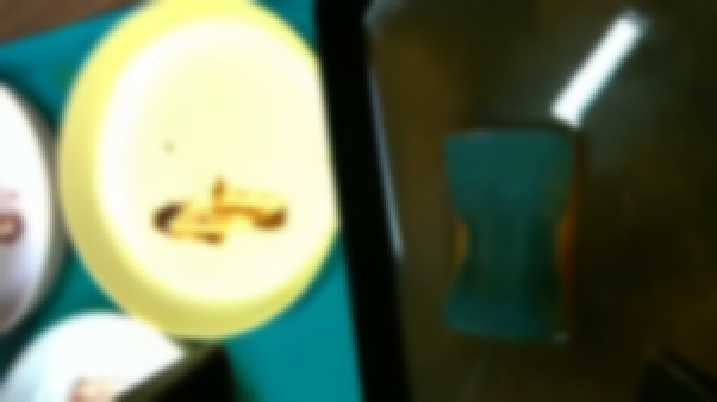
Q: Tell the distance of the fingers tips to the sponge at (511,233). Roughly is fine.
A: 127 millimetres
